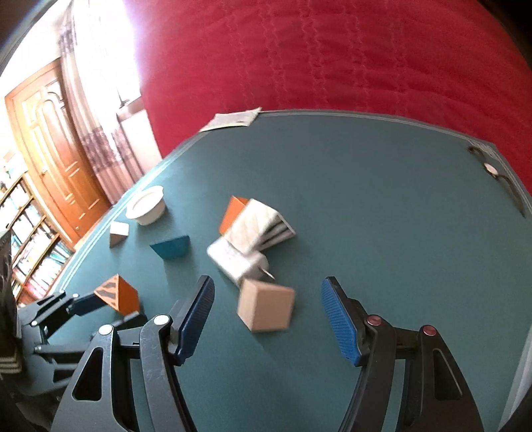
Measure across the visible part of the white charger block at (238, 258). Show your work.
Actual size ≈ 4.7 cm
Opposite edges: (218, 238), (259, 279)
Size in the image = sqrt((259 - 218)^2 + (279 - 238)^2) = 58 px
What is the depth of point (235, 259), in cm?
15.0
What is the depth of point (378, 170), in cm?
22.4
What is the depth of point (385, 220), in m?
0.171
